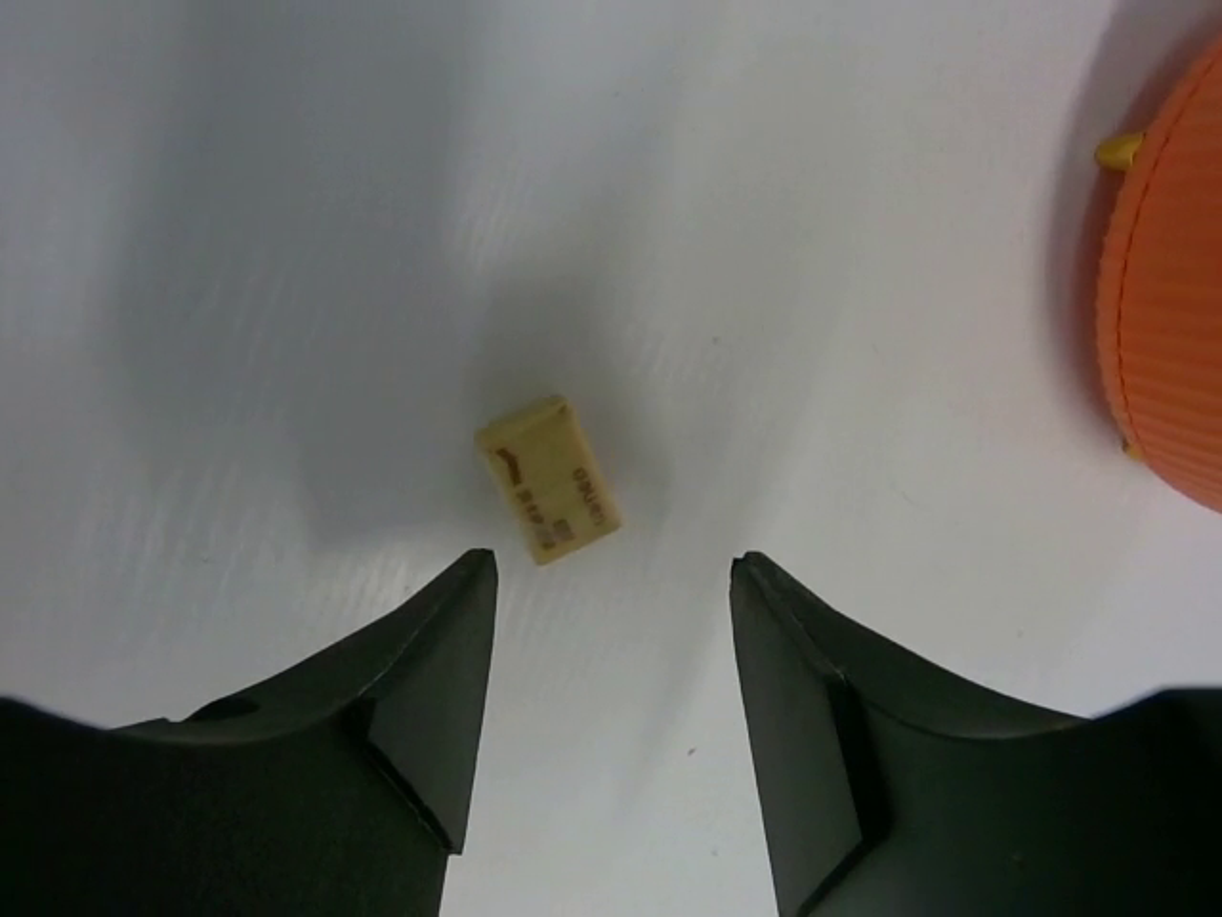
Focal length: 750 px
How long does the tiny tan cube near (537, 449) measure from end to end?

34 mm

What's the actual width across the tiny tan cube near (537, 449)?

21 mm

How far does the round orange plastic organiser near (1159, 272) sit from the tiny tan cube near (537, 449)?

150 mm

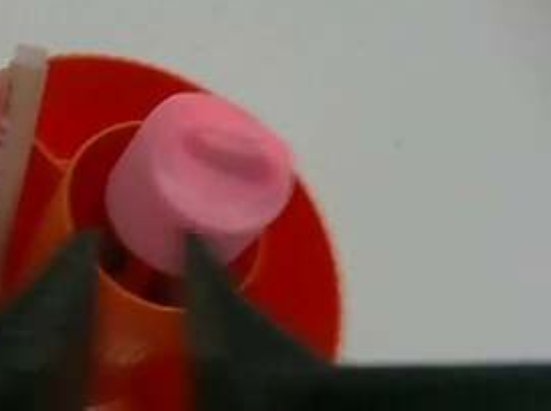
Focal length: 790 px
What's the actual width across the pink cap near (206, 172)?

40 mm

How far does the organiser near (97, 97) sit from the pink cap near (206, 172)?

102 mm

